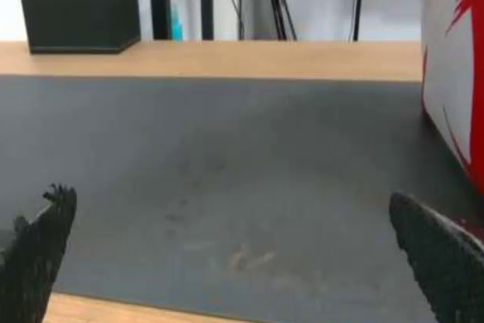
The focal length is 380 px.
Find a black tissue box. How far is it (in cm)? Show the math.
Position in the image: (69, 19)
Endpoints: (25, 21), (138, 15)
Apparent span = √((138 - 25)² + (21 - 15)²) = 113 px
Physical span ≈ 22.6 cm
Distance = focal length · physical span / apparent span = 380 · 22.6 / 113 = 76.0 cm
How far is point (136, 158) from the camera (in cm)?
37.8
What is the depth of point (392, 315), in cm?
21.5
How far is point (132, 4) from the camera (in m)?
0.79
